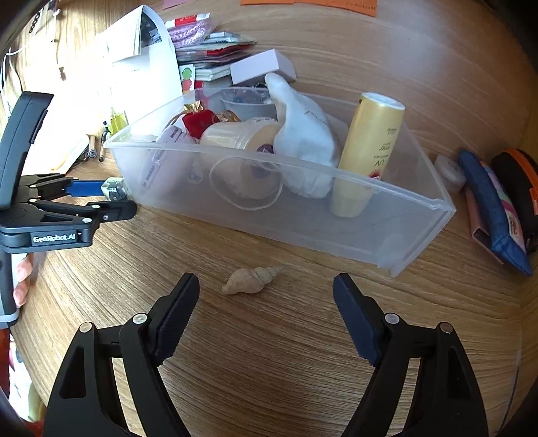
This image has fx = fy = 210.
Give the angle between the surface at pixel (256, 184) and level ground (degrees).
83 deg.
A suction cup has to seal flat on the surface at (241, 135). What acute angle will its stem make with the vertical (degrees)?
25 deg.
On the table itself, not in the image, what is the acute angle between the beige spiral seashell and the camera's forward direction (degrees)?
71 deg.
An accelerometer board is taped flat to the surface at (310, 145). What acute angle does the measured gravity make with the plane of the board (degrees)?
19 deg.
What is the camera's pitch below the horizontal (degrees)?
48 deg.
